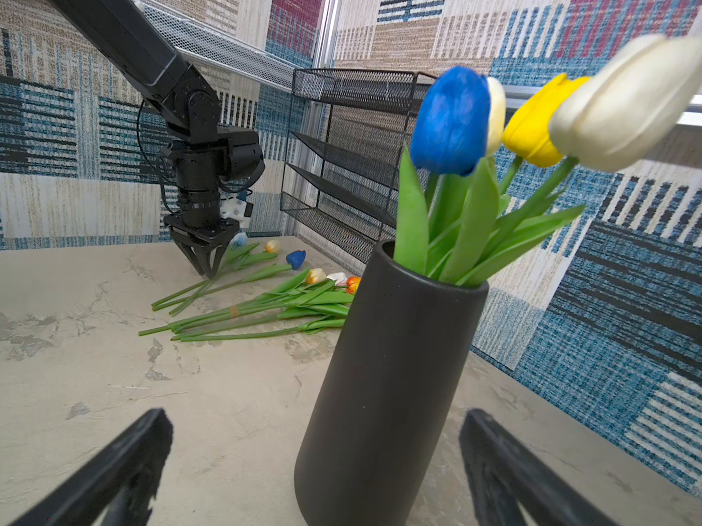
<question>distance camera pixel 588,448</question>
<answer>approximately 42.6 cm</answer>
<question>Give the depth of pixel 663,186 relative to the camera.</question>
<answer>approximately 43.1 cm</answer>
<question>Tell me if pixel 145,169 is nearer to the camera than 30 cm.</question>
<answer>no</answer>
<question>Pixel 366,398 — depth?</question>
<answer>approximately 19.2 cm</answer>
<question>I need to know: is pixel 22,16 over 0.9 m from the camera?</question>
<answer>no</answer>
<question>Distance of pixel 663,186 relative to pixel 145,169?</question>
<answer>approximately 84.6 cm</answer>
